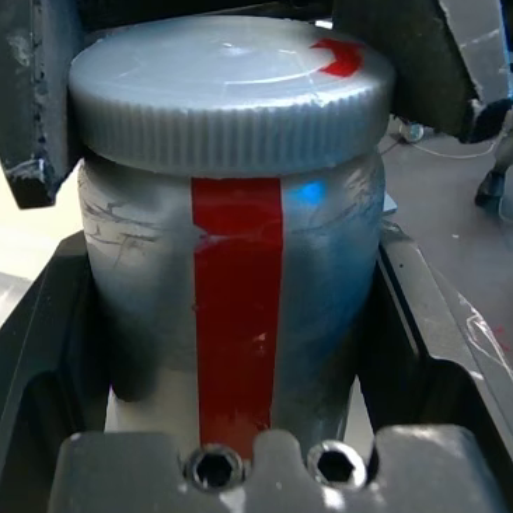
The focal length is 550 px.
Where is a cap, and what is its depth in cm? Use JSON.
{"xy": [205, 96], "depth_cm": 8.0}
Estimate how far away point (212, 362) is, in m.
0.095
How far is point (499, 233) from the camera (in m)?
1.614
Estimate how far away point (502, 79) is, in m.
0.077
